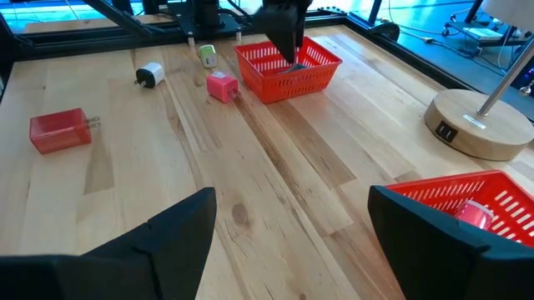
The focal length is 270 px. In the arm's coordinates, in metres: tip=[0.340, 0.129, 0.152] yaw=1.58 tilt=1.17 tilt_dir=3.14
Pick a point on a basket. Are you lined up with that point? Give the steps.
Basket: at (275, 87)
Going straight down, the gripper lands: below the picture
Error right in the picture ≈ -0.003 m
Error up in the picture ≈ 0.304 m
Picture right, in the arm's axes = (cos(yaw), sin(yaw)) = (cos(1.58), sin(1.58)) = (-0.009, 1.000)
Picture up, in the arm's axes = (-sin(yaw), cos(yaw)) = (-1.000, -0.009)
Move = error right * picture right + error up * picture up = -0.003 * (-0.009, 1.000) + 0.304 * (-1.000, -0.009) = (-0.304, -0.006) m
Target = tip + move = (0.340, 0.129) + (-0.304, -0.006) = (0.036, 0.123) m
Distance to move = sqrt((-0.304)^2 + (-0.006)^2) = 0.304 m
Lined up (within 0.02 m)? 0.304 >= 0.02, so no
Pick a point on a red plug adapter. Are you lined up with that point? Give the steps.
Red plug adapter: at (60, 132)
Going straight down, the gripper lands: below the picture
Error right in the picture ≈ -0.264 m
Error up in the picture ≈ 0.181 m
Picture right, in the arm's axes = (cos(yaw), sin(yaw)) = (cos(1.58), sin(1.58)) = (-0.009, 1.000)
Picture up, in the arm's axes = (-sin(yaw), cos(yaw)) = (-1.000, -0.009)
Move = error right * picture right + error up * picture up = -0.264 * (-0.009, 1.000) + 0.181 * (-1.000, -0.009) = (-0.179, -0.266) m
Target = tip + move = (0.340, 0.129) + (-0.179, -0.266) = (0.161, -0.137) m
Distance to move = sqrt((-0.179)^2 + (-0.266)^2) = 0.321 m
Lined up (within 0.02 m)? 0.321 >= 0.02, so no
